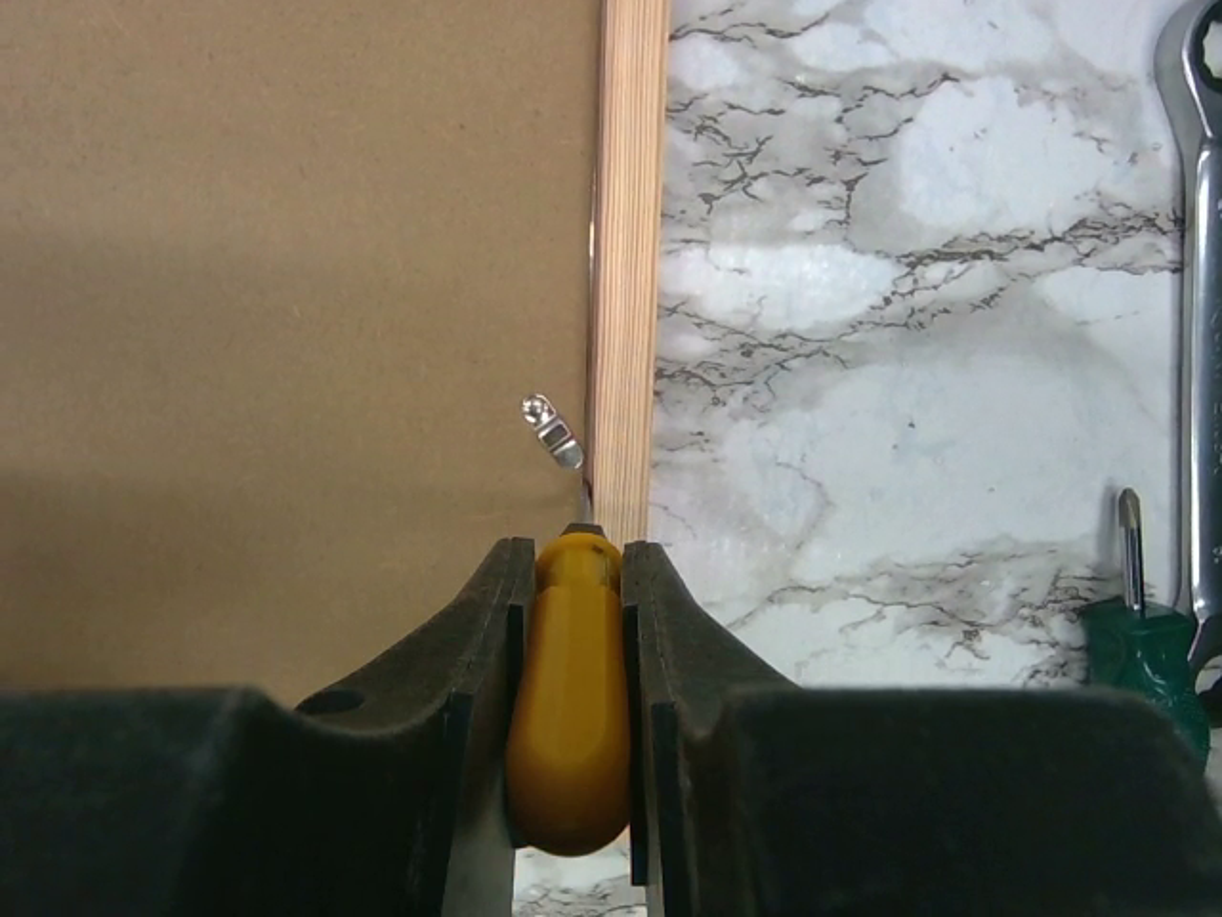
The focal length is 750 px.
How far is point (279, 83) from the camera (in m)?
0.180
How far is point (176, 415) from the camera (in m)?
0.193
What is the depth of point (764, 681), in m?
0.079
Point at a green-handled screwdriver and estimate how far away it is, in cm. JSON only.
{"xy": [1146, 660], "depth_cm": 23.1}
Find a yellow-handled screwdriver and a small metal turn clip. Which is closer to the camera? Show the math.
Yellow-handled screwdriver: pixel (573, 688), depth ≈ 7.9 cm
Small metal turn clip: pixel (550, 432), depth ≈ 20.6 cm
Comparison: 7.9 < 20.6
Closer to the camera: yellow-handled screwdriver
